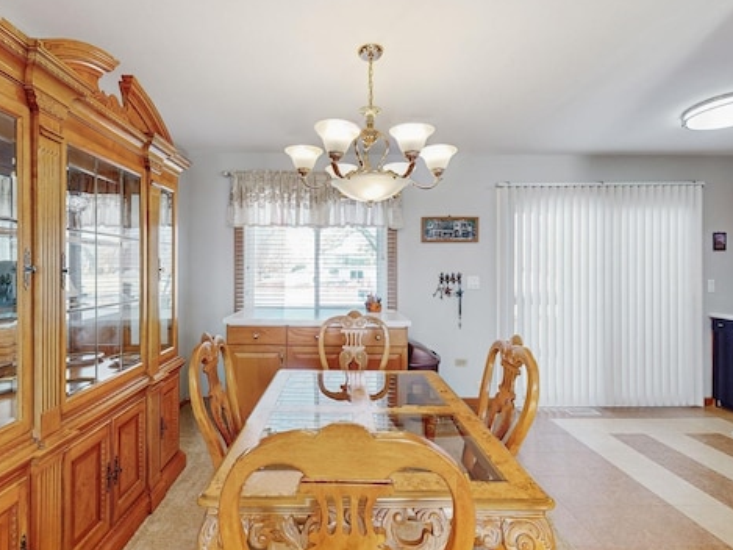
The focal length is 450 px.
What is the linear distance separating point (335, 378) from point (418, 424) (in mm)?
759

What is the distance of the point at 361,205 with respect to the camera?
14.1 feet

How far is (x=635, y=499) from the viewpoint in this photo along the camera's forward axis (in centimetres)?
273

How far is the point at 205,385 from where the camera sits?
4.13 meters

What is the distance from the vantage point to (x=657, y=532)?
2.40m

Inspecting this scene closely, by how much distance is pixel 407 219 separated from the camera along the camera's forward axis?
446 centimetres

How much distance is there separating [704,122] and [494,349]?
2653mm

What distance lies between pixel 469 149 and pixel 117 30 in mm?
3103

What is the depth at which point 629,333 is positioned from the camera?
454cm

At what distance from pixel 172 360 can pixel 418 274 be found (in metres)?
2.49

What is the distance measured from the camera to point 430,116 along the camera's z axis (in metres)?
3.36

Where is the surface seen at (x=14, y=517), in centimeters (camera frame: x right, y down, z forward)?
(-114, 78, 138)

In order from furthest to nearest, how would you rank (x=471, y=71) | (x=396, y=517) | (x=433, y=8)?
(x=471, y=71), (x=433, y=8), (x=396, y=517)

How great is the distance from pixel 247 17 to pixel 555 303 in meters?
3.74

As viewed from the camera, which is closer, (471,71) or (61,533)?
(61,533)

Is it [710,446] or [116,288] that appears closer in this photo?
[116,288]

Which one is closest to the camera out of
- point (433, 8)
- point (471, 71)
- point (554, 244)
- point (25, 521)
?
point (25, 521)

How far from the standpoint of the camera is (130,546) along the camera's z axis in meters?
2.08

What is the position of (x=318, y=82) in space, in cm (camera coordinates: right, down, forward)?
(-30, -118, 271)

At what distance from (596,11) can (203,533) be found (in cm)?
251

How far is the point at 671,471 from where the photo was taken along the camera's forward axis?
10.2ft

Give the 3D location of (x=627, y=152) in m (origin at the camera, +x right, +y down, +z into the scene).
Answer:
(2.50, -1.19, 4.49)

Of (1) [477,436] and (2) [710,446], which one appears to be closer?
(1) [477,436]
